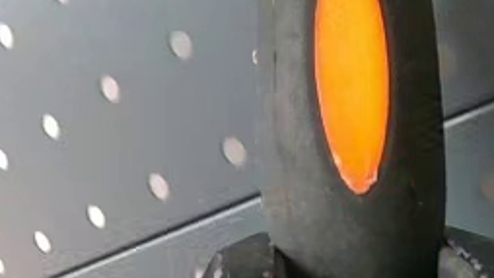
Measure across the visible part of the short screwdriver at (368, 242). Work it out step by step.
Physical span ≈ 2.0 cm
Edges: (275, 244), (443, 242)
Span in pixels = √((443 − 275)² + (244 − 242)²) = 168 px
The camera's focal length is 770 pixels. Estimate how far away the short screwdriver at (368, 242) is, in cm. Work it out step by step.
Depth = focal length × physical span ÷ span in pixels = 770 × 2.0 ÷ 168 = 9.2 cm
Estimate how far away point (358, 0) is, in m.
0.089
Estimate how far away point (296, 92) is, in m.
0.090
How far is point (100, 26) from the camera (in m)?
0.177
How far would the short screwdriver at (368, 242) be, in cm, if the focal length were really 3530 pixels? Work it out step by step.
Depth = focal length × physical span ÷ span in pixels = 3530 × 2.0 ÷ 168 = 42.0 cm
